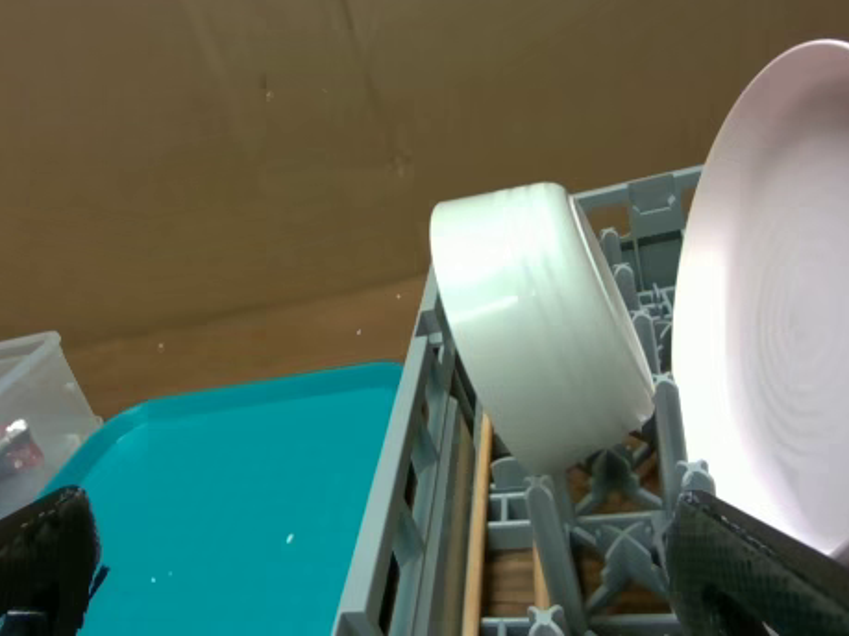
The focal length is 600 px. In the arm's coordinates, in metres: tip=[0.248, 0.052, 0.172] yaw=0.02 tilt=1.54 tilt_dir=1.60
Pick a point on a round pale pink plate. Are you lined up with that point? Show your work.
Round pale pink plate: at (829, 285)
Where the gripper would land if it went straight down: below the picture
Gap right in the picture ≈ 0.150 m
Gap up in the picture ≈ 0.128 m
Picture right, in the arm's axes = (cos(yaw), sin(yaw)) = (cos(0.02), sin(0.02)) = (1.000, 0.020)
Picture up, in the arm's axes = (-sin(yaw), cos(yaw)) = (-0.020, 1.000)
Move = gap right * picture right + gap up * picture up = 0.150 * (1.000, 0.020) + 0.128 * (-0.020, 1.000) = (0.147, 0.131) m
New position = tip + move = (0.248, 0.052) + (0.147, 0.131) = (0.395, 0.183) m
Length of the move = sqrt(0.147^2 + 0.131^2) = 0.197 m
Lined up (within 0.02 m)? 0.197 >= 0.02, so no
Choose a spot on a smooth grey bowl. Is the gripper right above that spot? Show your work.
Smooth grey bowl: at (542, 322)
Where the gripper would land if it went straight down: below the picture
Gap right in the picture ≈ 0.043 m
Gap up in the picture ≈ 0.097 m
Picture right, in the arm's axes = (cos(yaw), sin(yaw)) = (cos(0.02), sin(0.02)) = (1.000, 0.020)
Picture up, in the arm's axes = (-sin(yaw), cos(yaw)) = (-0.020, 1.000)
Move = gap right * picture right + gap up * picture up = 0.043 * (1.000, 0.020) + 0.097 * (-0.020, 1.000) = (0.041, 0.098) m
New position = tip + move = (0.248, 0.052) + (0.041, 0.098) = (0.289, 0.150) m
Length of the move = sqrt(0.041^2 + 0.098^2) = 0.106 m
Lined up (within 0.02 m)? 0.106 >= 0.02, so no
